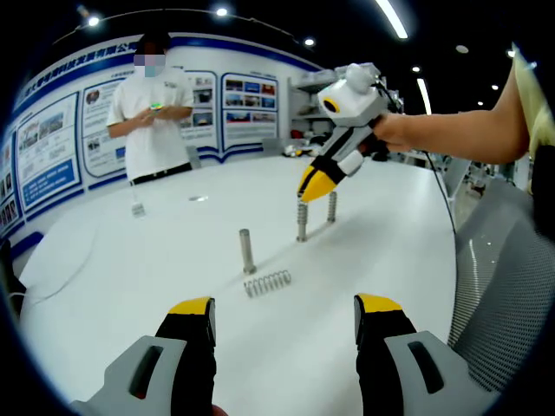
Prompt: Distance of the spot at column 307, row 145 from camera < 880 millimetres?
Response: no

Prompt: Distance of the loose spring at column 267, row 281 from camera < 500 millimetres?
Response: yes

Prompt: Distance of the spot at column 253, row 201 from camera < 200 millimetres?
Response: no

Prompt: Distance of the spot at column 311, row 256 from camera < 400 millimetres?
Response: yes

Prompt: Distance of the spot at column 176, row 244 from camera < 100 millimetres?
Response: no

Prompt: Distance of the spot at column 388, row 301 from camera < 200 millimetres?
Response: yes

